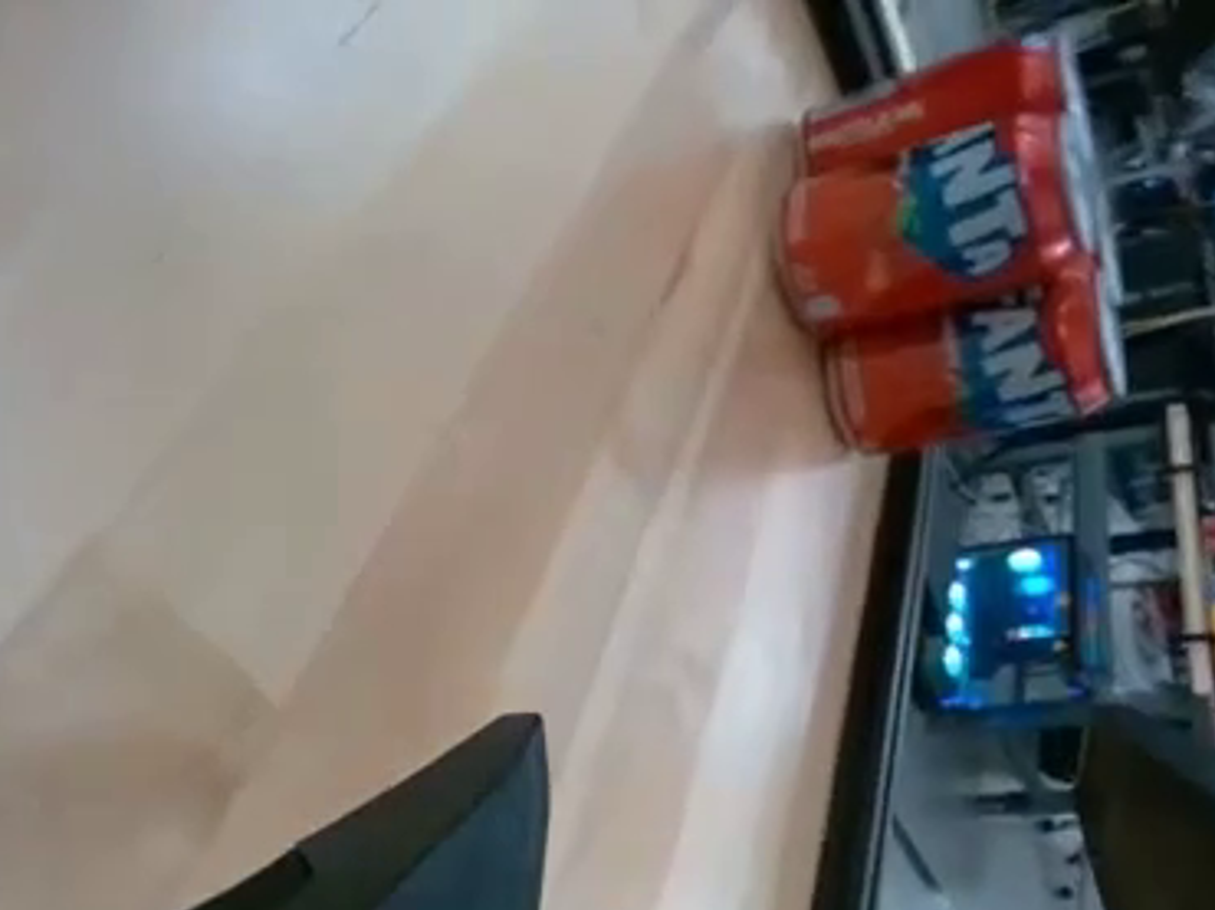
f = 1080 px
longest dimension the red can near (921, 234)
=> 117 millimeters
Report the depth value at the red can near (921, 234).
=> 452 millimeters
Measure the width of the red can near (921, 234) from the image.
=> 65 millimeters
